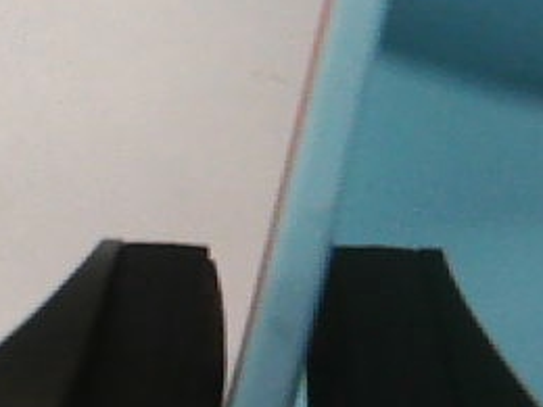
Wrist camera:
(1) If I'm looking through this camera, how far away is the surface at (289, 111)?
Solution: 35.5 centimeters from the camera.
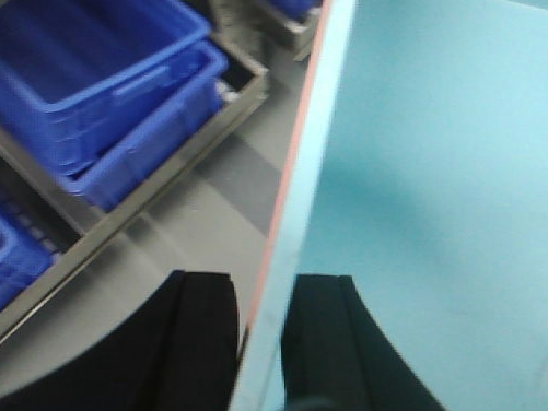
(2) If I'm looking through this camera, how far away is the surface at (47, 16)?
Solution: 111.4 centimeters from the camera.
